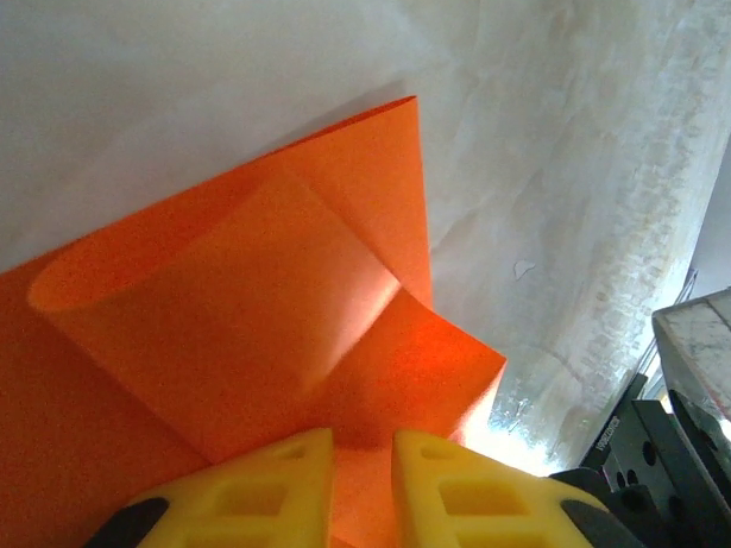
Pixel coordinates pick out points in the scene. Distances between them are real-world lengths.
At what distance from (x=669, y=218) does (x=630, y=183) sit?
0.138m

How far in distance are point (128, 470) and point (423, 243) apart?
6.6 cm

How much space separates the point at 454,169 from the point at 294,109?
46 millimetres

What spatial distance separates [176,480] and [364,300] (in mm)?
42

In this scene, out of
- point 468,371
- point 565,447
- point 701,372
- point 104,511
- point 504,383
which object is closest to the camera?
point 104,511

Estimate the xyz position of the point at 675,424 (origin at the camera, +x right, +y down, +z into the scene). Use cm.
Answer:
(8.9, 4.3, 13.4)

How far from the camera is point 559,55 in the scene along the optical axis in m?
0.125

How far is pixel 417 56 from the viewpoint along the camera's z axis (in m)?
0.083

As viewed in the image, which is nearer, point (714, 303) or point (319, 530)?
point (319, 530)

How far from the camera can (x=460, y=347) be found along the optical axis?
10.7 cm

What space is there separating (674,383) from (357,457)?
0.230 feet

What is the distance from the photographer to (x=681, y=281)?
502 mm

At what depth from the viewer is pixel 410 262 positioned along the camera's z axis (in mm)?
98

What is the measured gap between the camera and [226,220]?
62mm

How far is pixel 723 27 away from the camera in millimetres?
275

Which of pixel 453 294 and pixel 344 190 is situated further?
pixel 453 294

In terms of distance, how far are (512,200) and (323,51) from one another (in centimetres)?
7.8

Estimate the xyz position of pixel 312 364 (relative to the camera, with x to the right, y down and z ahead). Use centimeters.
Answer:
(-0.9, 1.6, 8.1)

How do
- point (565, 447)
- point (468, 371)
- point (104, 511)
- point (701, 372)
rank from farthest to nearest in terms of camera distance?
point (565, 447)
point (468, 371)
point (701, 372)
point (104, 511)

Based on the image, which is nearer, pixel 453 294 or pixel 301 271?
pixel 301 271

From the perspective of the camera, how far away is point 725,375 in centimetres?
8.0

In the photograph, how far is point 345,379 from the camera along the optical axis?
89 mm

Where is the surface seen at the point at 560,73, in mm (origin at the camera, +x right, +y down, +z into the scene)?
(53, -55, 129)
